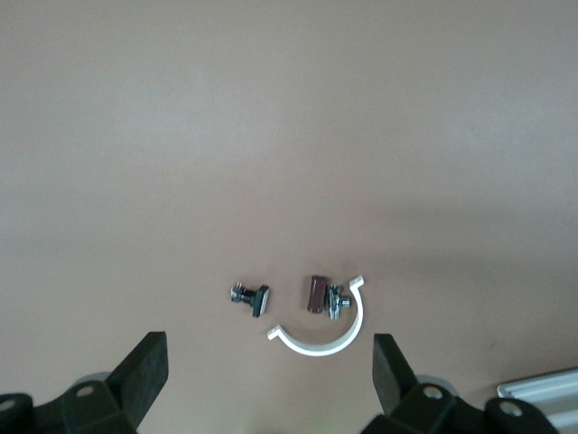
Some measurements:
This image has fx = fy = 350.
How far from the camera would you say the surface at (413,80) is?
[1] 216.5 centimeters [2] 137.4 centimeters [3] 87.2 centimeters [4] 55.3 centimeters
[4] 55.3 centimeters
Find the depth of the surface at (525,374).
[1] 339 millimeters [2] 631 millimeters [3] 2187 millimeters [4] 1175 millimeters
[2] 631 millimeters
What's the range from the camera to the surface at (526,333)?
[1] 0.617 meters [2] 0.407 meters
[1] 0.617 meters
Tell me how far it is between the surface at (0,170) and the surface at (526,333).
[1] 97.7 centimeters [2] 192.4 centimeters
[1] 97.7 centimeters
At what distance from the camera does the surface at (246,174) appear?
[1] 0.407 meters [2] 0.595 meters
[2] 0.595 meters
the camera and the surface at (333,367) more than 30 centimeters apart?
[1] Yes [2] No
[1] Yes
